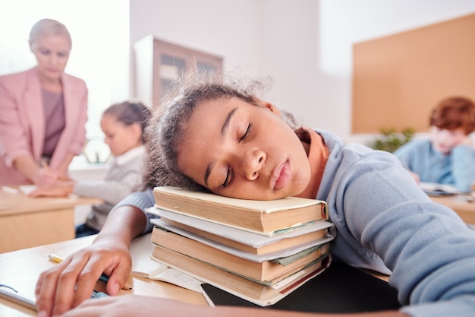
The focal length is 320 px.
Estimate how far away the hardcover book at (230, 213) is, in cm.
42.3
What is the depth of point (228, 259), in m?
0.419
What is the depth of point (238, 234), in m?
0.415
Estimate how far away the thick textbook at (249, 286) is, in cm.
42.3
